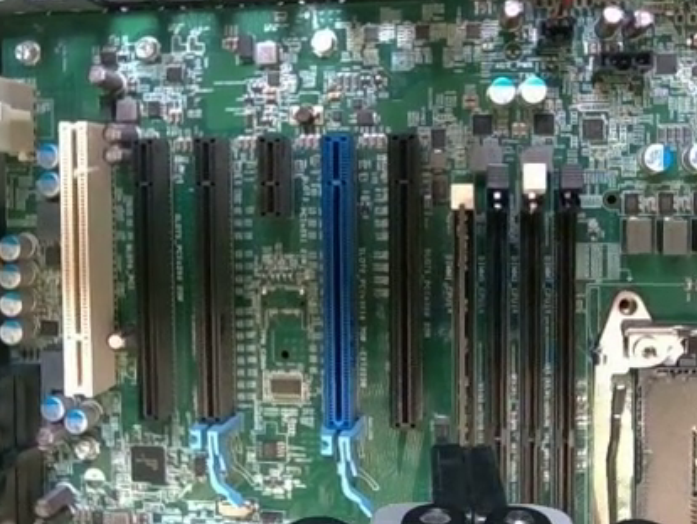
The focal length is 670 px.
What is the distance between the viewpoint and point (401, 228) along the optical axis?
200 millimetres

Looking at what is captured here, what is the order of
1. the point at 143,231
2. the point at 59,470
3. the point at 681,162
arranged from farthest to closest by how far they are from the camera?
the point at 59,470
the point at 143,231
the point at 681,162

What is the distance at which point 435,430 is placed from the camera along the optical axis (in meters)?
0.213

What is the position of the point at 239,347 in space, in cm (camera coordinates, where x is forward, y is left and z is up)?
(22.3, 3.5, -2.8)

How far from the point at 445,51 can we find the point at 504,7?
0.023 m

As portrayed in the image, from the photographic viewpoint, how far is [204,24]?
21.5cm

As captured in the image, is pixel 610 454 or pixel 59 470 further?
pixel 59 470

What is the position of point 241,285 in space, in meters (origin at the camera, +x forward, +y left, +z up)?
(0.221, 0.034, -0.007)

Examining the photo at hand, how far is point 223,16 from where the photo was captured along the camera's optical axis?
0.213m

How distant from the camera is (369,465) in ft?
0.718

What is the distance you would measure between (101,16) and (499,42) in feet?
0.428

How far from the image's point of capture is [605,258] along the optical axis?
198 millimetres

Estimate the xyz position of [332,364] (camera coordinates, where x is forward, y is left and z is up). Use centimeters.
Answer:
(20.7, 0.5, -3.1)

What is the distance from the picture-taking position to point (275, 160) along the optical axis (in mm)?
205

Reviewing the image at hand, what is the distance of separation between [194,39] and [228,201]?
0.054 meters

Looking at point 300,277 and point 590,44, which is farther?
point 300,277

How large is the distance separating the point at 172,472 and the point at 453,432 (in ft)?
0.312

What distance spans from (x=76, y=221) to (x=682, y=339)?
19.1 centimetres

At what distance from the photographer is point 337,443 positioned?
0.684 ft

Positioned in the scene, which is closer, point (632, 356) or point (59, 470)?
point (632, 356)

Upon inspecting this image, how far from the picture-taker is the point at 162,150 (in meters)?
0.216

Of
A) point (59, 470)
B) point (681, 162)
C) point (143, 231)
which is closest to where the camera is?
point (681, 162)

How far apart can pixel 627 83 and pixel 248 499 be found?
180 mm
